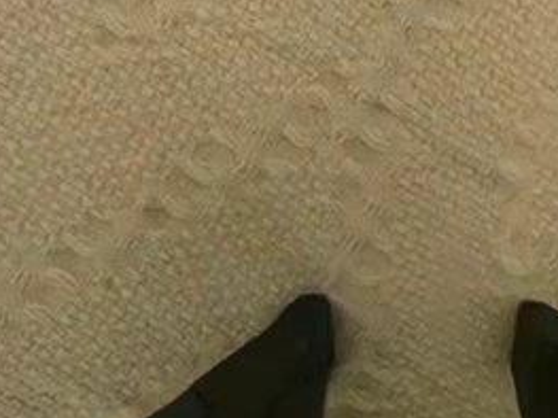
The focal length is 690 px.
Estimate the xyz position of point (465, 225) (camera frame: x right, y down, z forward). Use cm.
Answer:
(2.9, 0.3, 10.5)

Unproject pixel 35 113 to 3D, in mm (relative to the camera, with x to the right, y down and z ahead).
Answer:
(-36, -14, 105)

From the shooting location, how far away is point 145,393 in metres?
0.11

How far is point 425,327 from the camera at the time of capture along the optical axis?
0.354 ft

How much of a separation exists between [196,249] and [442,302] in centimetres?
3.9

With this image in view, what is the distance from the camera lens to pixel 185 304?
109mm

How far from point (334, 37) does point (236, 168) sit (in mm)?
24

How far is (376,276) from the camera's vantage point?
10.7cm

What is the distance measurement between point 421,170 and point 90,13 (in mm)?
54

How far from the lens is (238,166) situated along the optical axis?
0.10 meters

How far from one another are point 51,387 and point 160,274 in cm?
2.6

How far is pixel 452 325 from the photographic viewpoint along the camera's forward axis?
10.8cm

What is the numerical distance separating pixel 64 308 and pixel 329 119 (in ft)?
0.17

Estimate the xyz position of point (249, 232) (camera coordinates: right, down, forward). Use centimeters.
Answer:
(-0.4, 0.4, 10.6)

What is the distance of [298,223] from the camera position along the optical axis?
106 millimetres

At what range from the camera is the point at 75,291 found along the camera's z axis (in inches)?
4.29

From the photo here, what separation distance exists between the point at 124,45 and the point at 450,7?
1.90 inches

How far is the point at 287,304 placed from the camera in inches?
4.25
